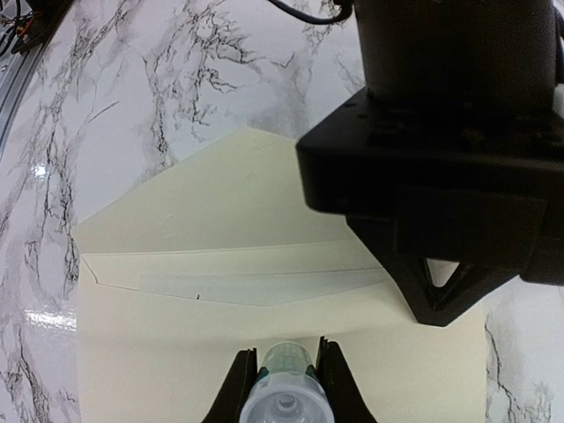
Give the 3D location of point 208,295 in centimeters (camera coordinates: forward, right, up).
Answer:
(14.0, -3.2, -4.1)

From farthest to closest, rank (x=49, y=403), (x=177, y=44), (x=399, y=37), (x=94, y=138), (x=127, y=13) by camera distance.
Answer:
1. (x=127, y=13)
2. (x=177, y=44)
3. (x=94, y=138)
4. (x=49, y=403)
5. (x=399, y=37)

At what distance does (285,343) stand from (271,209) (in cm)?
6.1

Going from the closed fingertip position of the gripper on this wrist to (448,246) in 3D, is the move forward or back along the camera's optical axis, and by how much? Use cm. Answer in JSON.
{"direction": "back", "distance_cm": 4.6}

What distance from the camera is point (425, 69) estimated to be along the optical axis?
0.178 ft

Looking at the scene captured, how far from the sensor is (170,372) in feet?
0.42

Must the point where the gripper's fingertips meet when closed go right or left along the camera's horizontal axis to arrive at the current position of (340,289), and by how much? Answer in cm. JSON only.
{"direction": "right", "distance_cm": 3.0}

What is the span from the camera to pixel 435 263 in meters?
0.14

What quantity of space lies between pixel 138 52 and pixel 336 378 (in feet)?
0.84

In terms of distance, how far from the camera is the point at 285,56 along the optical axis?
0.621 feet

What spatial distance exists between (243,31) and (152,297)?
0.19 m

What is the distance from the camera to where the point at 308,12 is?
20.6cm

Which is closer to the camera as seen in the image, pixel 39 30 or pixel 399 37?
pixel 399 37

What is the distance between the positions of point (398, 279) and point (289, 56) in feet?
0.52

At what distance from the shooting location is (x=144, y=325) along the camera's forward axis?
0.14 meters

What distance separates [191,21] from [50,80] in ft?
0.49

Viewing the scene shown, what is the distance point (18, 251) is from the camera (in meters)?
0.16

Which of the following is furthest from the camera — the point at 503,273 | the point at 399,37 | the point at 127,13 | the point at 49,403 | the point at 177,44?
the point at 127,13

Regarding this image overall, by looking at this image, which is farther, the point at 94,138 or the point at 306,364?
the point at 94,138

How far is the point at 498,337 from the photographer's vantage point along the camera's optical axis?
0.391 ft

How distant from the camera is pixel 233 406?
0.203 ft

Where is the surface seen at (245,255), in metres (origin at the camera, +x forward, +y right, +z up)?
(0.145, -0.014, -0.022)

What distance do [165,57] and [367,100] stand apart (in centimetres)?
18.7

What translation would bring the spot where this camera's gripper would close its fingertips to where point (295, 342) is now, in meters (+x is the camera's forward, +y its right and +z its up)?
(0.036, 0.008, -0.009)

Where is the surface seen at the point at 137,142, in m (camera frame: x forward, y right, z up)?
(0.176, -0.087, 0.043)

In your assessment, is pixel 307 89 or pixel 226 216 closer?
pixel 226 216

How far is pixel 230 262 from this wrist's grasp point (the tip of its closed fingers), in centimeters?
6.2
